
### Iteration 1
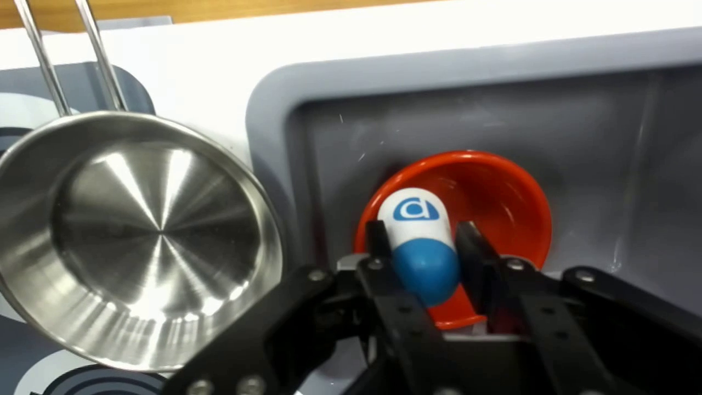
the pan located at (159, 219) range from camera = 7.3 inches
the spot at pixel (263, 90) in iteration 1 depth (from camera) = 6.5 inches
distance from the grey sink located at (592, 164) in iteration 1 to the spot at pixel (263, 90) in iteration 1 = 8.8 inches

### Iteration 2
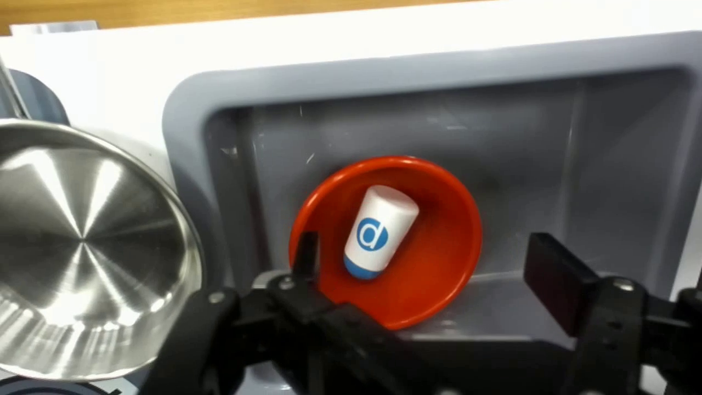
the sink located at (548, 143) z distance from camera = 10.6 inches
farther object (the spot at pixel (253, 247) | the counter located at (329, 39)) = the spot at pixel (253, 247)
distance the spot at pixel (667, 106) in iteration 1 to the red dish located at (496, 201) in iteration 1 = 4.6 inches
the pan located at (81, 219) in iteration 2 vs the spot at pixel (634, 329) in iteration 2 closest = the spot at pixel (634, 329) in iteration 2
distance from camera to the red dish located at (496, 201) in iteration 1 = 9.4 inches
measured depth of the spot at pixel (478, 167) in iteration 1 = 8.5 inches
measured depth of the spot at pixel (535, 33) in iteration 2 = 6.7 inches
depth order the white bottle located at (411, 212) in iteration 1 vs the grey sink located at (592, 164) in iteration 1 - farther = the grey sink
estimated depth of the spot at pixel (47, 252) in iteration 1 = 7.1 inches
